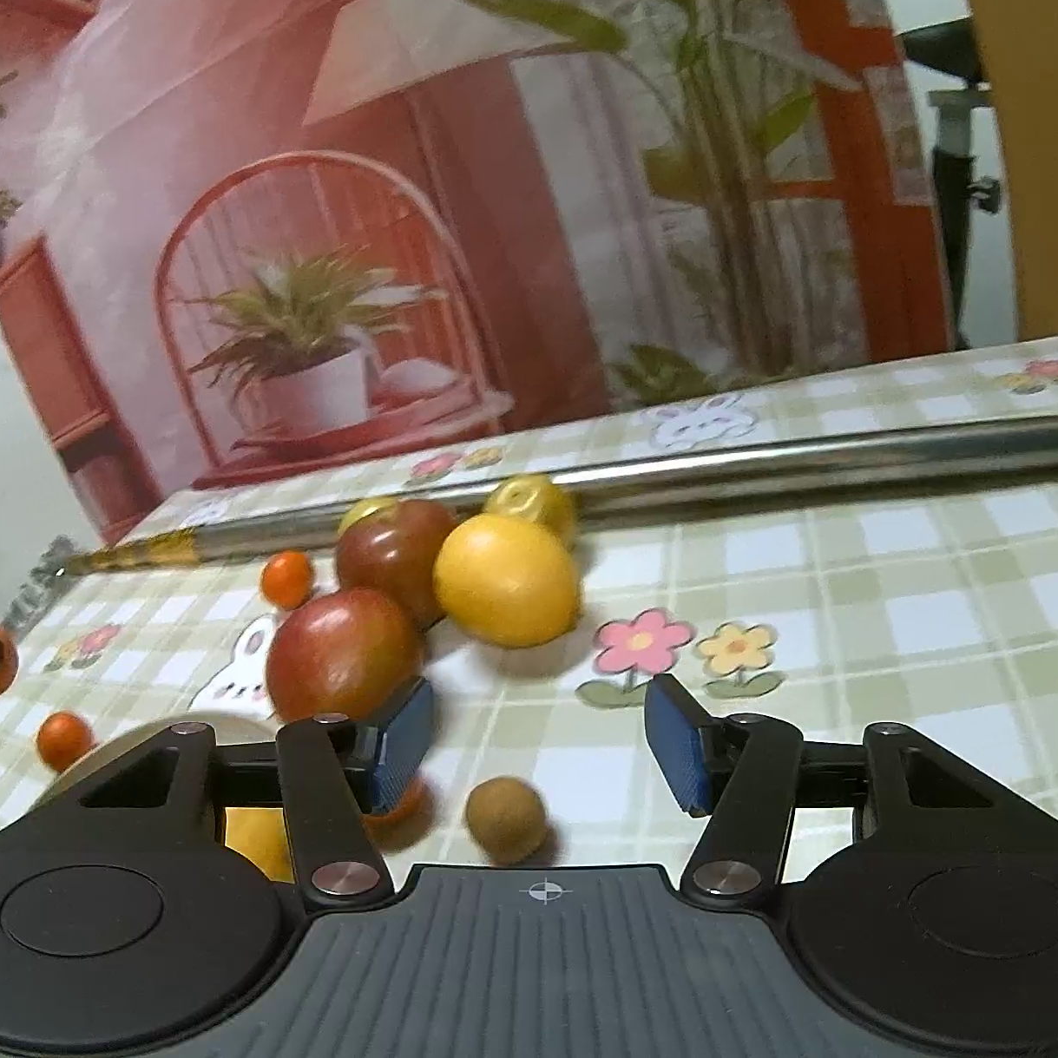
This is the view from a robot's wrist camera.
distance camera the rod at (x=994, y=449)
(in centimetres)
roughly 25.8 centimetres
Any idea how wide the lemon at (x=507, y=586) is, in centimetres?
roughly 6.0 centimetres
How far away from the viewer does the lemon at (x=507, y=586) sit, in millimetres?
roughly 255 millimetres
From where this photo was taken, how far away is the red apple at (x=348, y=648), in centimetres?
roughly 23.2 centimetres
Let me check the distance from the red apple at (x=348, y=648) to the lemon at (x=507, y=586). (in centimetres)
roughly 6.6 centimetres
